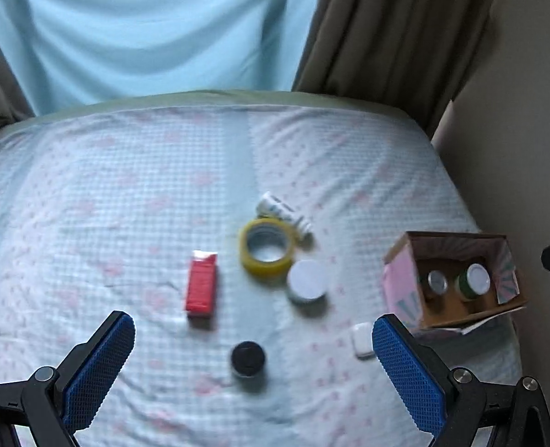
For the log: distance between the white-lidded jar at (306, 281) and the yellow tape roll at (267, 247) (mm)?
Close to 107 mm.

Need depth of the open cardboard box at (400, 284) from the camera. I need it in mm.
Somewhere near 467 mm.

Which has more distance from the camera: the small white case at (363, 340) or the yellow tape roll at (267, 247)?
The yellow tape roll.

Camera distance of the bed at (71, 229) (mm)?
It's about 478 mm away.

